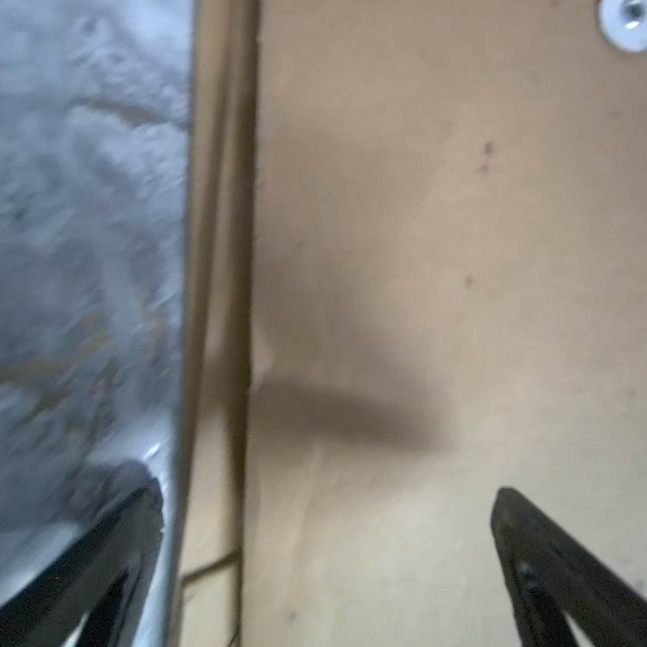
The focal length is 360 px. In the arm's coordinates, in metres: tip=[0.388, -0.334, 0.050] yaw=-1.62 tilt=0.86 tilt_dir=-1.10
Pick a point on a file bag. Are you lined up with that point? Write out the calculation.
File bag: pixel (545, 281)
Where the gripper would land if lowered straight down: (268, 474)
Error right in the picture ≈ 0.073 m
Error up in the picture ≈ 0.055 m
Picture right, in the arm's axes = (cos(yaw), sin(yaw)) = (cos(-1.62), sin(-1.62)) = (-0.049, -0.999)
Picture up, in the arm's axes = (-sin(yaw), cos(yaw)) = (0.999, -0.049)
Move = error right * picture right + error up * picture up = 0.073 * (-0.049, -0.999) + 0.055 * (0.999, -0.049) = (0.051, -0.076) m
Goal = tip + move = (0.388, -0.334) + (0.051, -0.076) = (0.439, -0.410) m
Distance to move = sqrt(0.051^2 + (-0.076)^2) = 0.092 m
Lined up (within 0.02 m)? 0.092 >= 0.02, so no
